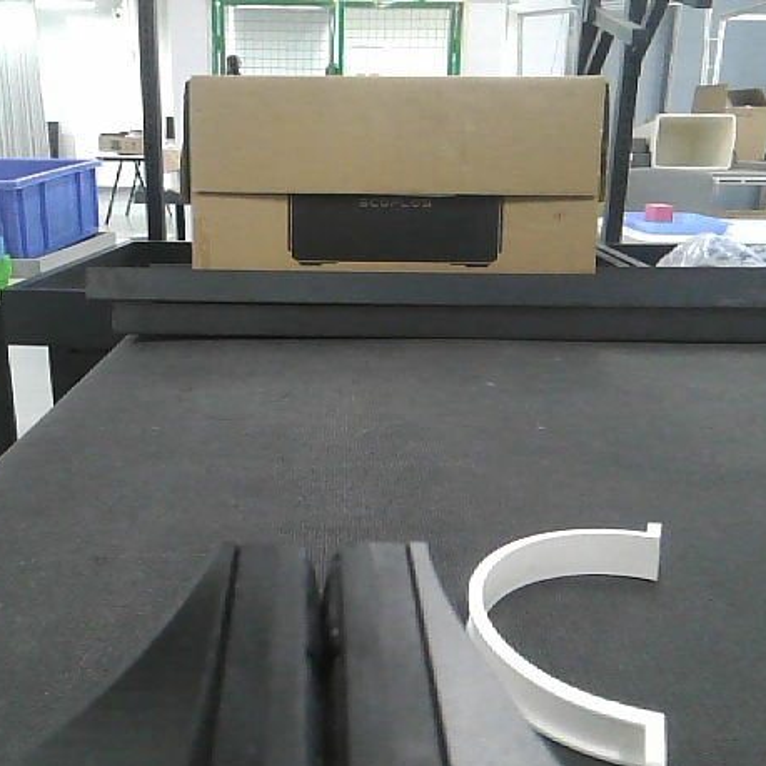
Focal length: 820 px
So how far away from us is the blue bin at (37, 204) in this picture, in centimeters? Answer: Measured from the camera, the blue bin at (37, 204) is 150.5 centimeters away.
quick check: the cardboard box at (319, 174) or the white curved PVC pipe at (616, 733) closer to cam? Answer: Of the cardboard box at (319, 174) and the white curved PVC pipe at (616, 733), the camera is closer to the white curved PVC pipe.
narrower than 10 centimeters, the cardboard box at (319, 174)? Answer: No.
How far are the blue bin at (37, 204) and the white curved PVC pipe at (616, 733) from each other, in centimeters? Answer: Going straight from the blue bin at (37, 204) to the white curved PVC pipe at (616, 733) covers 140.7 centimeters.
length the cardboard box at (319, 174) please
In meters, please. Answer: Physically, the cardboard box at (319, 174) is about 0.462 meters in length.
